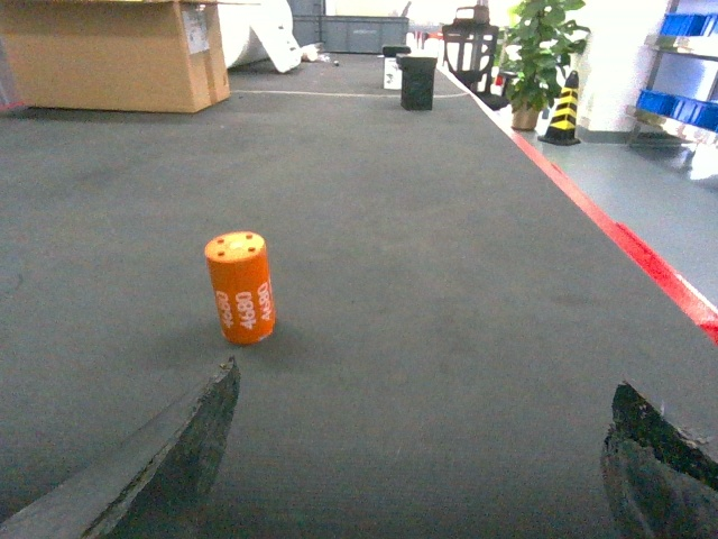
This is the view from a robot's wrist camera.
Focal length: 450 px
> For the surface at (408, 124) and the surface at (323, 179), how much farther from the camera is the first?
In this image, the surface at (408, 124) is behind the surface at (323, 179) by roughly 35.0 cm.
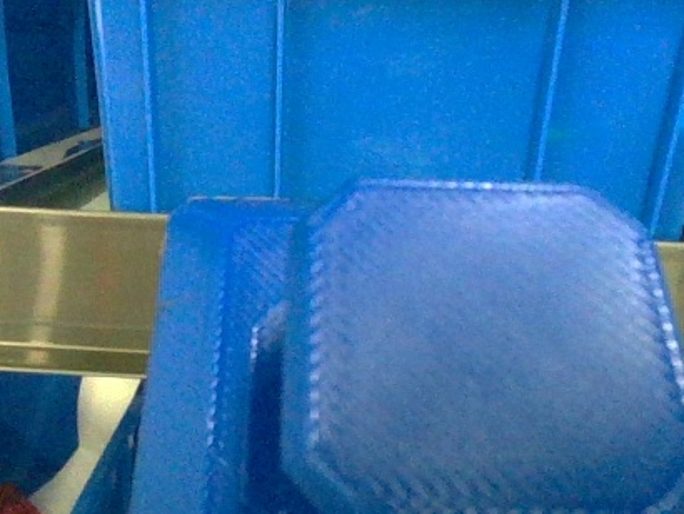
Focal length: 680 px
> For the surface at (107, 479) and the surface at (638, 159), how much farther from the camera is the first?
In this image, the surface at (107, 479) is behind the surface at (638, 159) by roughly 38.9 cm.
